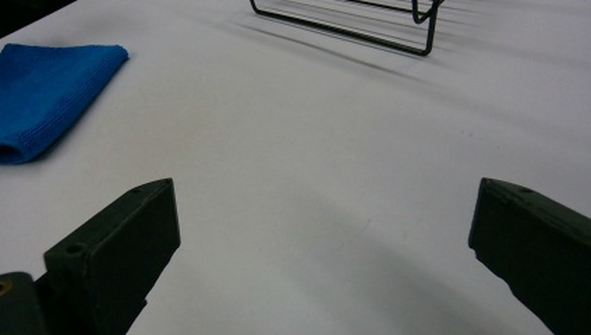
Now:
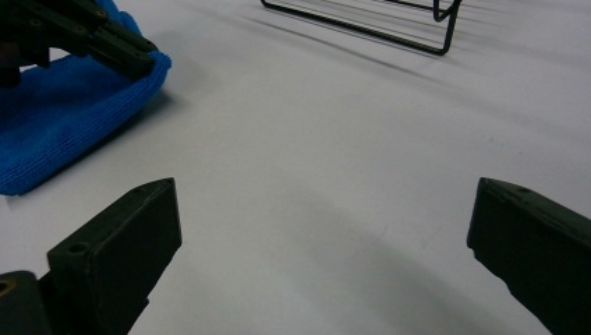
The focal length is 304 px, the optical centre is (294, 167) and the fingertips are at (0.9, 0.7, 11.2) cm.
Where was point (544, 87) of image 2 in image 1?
[522, 84]
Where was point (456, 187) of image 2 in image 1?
[439, 181]
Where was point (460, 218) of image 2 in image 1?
[448, 211]
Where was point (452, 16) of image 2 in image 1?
[432, 17]
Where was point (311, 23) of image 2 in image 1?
[299, 27]
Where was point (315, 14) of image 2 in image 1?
[303, 19]
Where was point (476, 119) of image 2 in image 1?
[457, 116]
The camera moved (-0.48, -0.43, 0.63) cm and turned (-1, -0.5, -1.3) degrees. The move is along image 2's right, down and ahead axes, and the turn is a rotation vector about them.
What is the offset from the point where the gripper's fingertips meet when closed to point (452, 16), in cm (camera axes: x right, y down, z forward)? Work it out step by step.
Same point in image 1: (432, 17)
Lens distortion: small
With the camera's turn undone = (432, 17) rotated by (1, 0.5, 1.3) degrees = (440, 13)
Parallax in x = 440 - 452 = -12 px
Pixels from centre = 440 - 294 = 146 px
Depth = (focal length * move right - pixels from centre * move ahead) / parallax = (304 * (-0.48) - 146 * 0.63) / (-12) = (-145.92 - 91.98) / (-12) = -237.9 / (-12) = 19.8 cm
Right of the camera = (x - centre x) * depth / focal length = (452 - 294) * 19.8 / 304 = 10.3 cm
Down from the camera = (y - centre y) * depth / focal length = (16 - 167) * 19.8 / 304 = -9.8 cm
Offset = (right, down, depth) - fingertips = (10.3, -9.8, 19.8) - (0.9, 0.7, 11.2) = (9.4, -10.5, 8.6) cm
Would the fingertips close on that exact spot? no
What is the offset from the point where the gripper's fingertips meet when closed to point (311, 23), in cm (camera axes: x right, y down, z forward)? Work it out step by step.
Same point in image 1: (299, 27)
Lens distortion: small
With the camera's turn undone = (299, 27) rotated by (1, 0.5, 1.3) degrees = (305, 21)
Parallax in x = 305 - 311 = -6 px, too small to triangulate
Estimated depth ≈ 27.9 cm
Right of the camera = (x - centre x) * depth / focal length = (311 - 294) * 27.9 / 304 = 1.6 cm
Down from the camera = (y - centre y) * depth / focal length = (23 - 167) * 27.9 / 304 = -13.2 cm
Offset = (right, down, depth) - fingertips = (1.6, -13.2, 27.9) - (0.9, 0.7, 11.2) = (0.7, -13.9, 16.7) cm
Would the fingertips close on that exact spot? no
